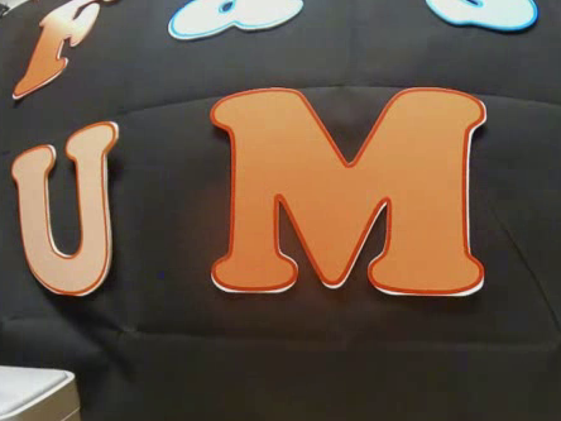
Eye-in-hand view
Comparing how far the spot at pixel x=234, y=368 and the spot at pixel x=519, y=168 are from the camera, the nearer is the spot at pixel x=519, y=168.
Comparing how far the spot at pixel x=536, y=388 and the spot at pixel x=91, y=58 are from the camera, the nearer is the spot at pixel x=536, y=388.
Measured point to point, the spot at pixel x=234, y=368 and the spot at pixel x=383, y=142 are 41.3 centimeters apart.
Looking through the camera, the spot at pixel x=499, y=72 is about 47.1 centimeters away.
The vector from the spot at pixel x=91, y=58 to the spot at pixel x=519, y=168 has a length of 75.0 centimeters.
